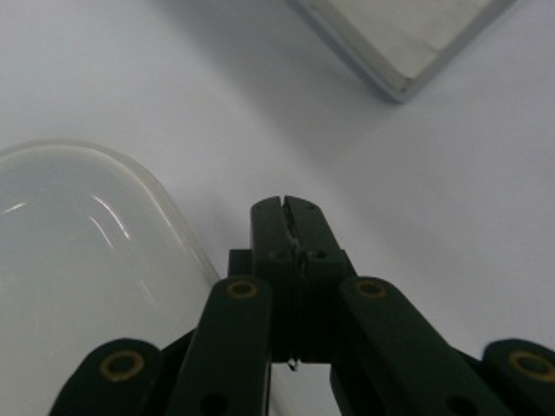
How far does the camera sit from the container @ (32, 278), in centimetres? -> Looking through the camera, the container @ (32, 278) is about 13.7 centimetres away.
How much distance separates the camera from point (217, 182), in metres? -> The camera is separated from point (217, 182) by 0.146 metres.
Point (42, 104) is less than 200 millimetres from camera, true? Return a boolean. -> true
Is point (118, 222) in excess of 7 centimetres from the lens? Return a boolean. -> true
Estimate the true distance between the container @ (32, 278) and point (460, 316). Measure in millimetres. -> The direct distance between the container @ (32, 278) and point (460, 316) works out to 163 millimetres.
